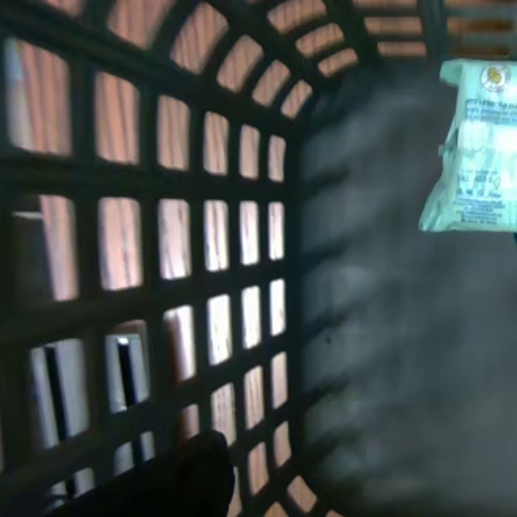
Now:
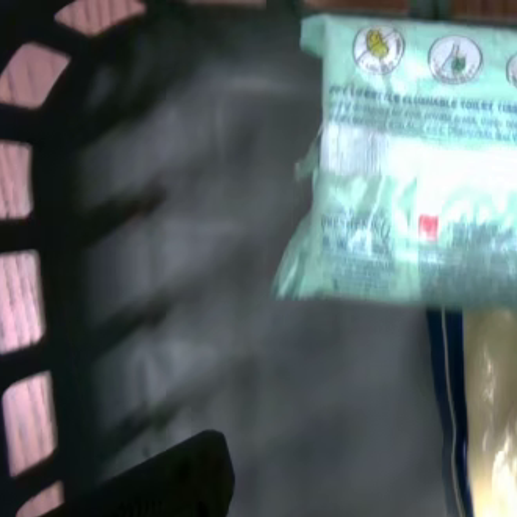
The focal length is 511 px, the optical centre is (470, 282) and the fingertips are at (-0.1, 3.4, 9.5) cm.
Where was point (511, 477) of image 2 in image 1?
out of view
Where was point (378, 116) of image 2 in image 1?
[494, 116]
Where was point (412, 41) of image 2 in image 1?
[515, 73]
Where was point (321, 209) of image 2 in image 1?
[458, 171]
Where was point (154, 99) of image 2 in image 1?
[345, 114]
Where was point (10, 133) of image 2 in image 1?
[280, 133]
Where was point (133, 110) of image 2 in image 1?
[333, 121]
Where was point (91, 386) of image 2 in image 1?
[300, 294]
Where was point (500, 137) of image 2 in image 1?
out of view
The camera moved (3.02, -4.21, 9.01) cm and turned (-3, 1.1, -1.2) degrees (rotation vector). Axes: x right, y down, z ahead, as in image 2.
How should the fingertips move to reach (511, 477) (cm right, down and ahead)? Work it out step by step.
In image 1: out of view, so can't triangulate
Depth by eye ≈ 15.0 cm
Right of the camera = (x − centre x) × depth / focal length = (511 − 470) × 15.0 / 511 = 1.2 cm
Down from the camera = (y − centre y) × depth / focal length = (477 − 282) × 15.0 / 511 = 5.7 cm
From the fingertips = (right, down, depth) − fingertips = (1.2, 5.7, 15.0) − (-0.1, 3.4, 9.5) = (1.3, 2.3, 5.5) cm
Would closing now pinch that exact spot? no
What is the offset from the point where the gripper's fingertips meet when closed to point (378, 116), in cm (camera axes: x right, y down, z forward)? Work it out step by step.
In image 1: (494, 116)
Lens distortion: small
With the camera's turn undone = (494, 116) rotated by (3, -1.1, 1.2) degrees = (488, 86)
Shift in x = 488 − 378 = 110 px
Pixels from centre = 488 − 470 = 18 px
Depth = (focal length × move right − pixels from centre × move ahead) / shift = (511 × 3.02 − 18 × 9.01) / 110 = (1543.22 − 162.18) / 110 = 1381.04 / 110 = 12.6 cm
Right of the camera = (x − centre x) × depth / focal length = (378 − 470) × 12.6 / 511 = -2.3 cm
Down from the camera = (y − centre y) × depth / focal length = (116 − 282) × 12.6 / 511 = -4.1 cm
From the fingertips = (right, down, depth) − fingertips = (-2.3, -4.1, 12.6) − (-0.1, 3.4, 9.5) = (-2.2, -7.5, 3.1) cm
Would closing now pinch that exact spot? no
